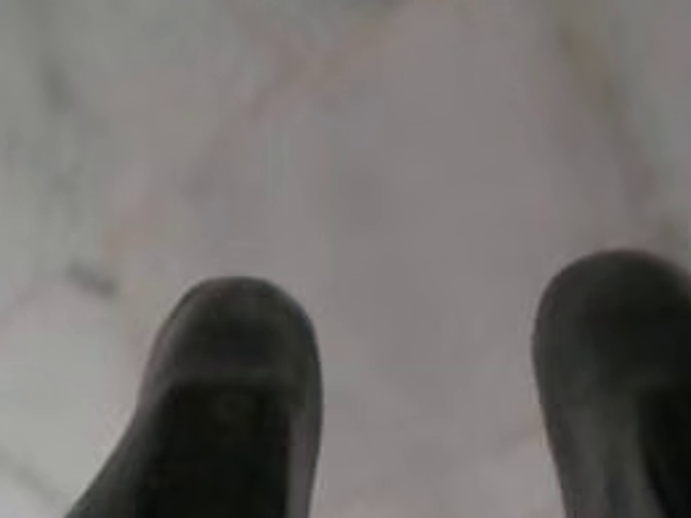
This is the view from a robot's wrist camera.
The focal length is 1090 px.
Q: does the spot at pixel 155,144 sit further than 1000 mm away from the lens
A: No.
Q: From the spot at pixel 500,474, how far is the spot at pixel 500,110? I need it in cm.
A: 23.0 cm.
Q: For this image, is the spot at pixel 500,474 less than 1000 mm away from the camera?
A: Yes.
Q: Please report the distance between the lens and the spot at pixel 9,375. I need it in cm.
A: 67.5 cm.
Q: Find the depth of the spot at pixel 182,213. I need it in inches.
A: 27.0 in.
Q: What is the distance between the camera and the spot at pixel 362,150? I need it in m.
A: 0.689 m.
